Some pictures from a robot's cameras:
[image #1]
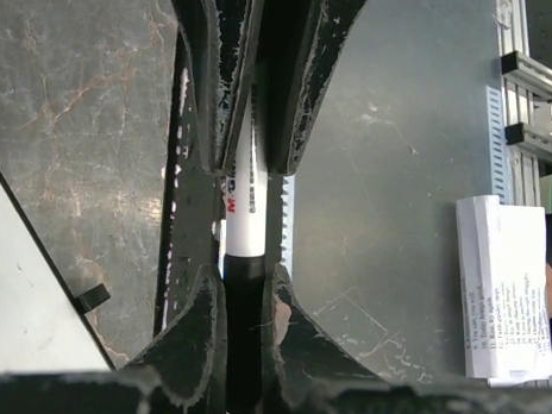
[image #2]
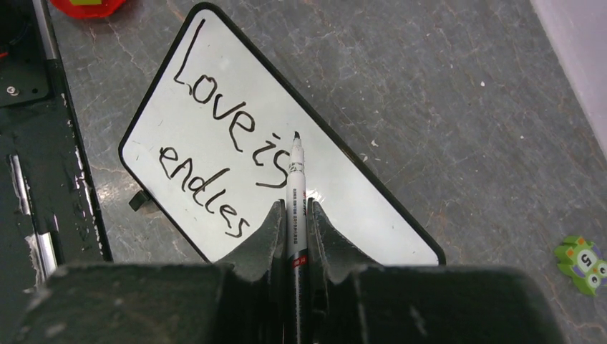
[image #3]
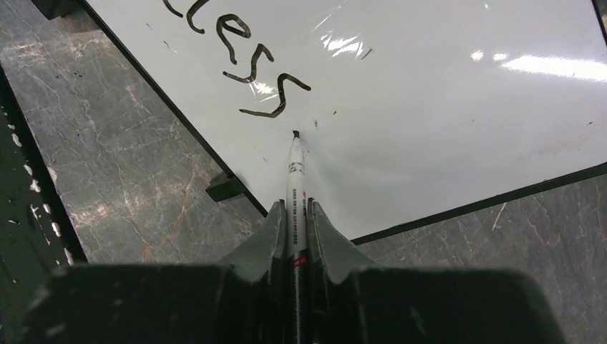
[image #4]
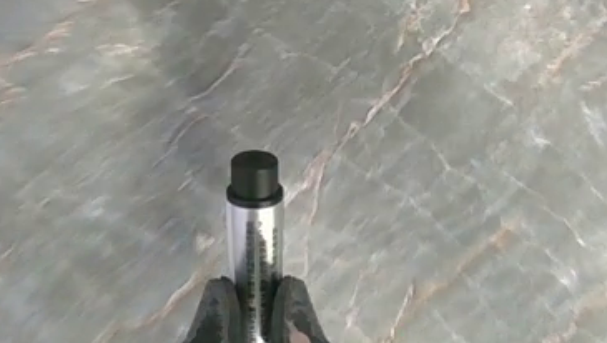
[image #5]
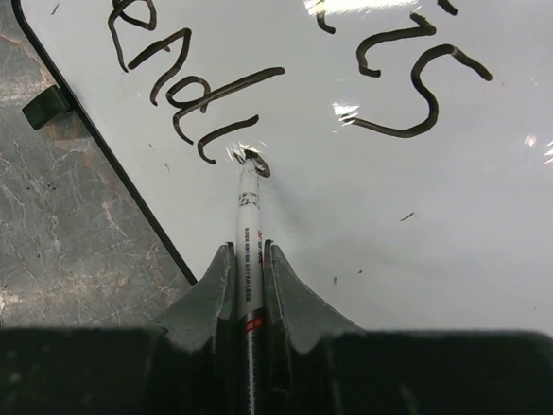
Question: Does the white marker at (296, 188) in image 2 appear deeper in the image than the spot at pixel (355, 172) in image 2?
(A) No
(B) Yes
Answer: (A) No

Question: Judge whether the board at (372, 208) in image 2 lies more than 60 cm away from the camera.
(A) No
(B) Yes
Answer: (A) No

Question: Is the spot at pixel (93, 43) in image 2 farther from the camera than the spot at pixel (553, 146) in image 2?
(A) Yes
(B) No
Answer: (B) No

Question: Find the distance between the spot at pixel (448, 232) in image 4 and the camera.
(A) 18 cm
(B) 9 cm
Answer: (A) 18 cm

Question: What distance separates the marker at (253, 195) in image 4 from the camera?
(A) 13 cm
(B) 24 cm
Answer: (A) 13 cm

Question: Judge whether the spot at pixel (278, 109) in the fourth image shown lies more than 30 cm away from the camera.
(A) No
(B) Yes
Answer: (A) No

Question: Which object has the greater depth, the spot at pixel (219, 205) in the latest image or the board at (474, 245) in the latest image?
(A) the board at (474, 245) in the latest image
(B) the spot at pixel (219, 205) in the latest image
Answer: (B) the spot at pixel (219, 205) in the latest image

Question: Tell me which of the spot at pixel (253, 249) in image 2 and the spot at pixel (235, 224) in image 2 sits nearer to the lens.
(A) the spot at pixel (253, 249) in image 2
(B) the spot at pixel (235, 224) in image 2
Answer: (A) the spot at pixel (253, 249) in image 2

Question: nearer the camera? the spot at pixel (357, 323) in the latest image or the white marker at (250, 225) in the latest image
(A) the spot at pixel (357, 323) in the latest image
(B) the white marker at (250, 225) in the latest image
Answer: (B) the white marker at (250, 225) in the latest image

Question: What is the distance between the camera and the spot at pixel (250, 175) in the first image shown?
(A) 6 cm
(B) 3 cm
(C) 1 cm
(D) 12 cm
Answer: (D) 12 cm

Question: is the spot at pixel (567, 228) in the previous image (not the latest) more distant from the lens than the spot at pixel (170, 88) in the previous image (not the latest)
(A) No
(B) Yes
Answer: (B) Yes

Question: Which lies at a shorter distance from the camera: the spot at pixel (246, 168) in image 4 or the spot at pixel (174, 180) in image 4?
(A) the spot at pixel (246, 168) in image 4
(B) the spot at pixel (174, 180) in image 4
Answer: (A) the spot at pixel (246, 168) in image 4

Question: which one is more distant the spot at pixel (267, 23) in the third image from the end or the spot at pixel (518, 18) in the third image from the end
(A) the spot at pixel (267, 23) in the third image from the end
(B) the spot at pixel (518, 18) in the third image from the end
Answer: (A) the spot at pixel (267, 23) in the third image from the end

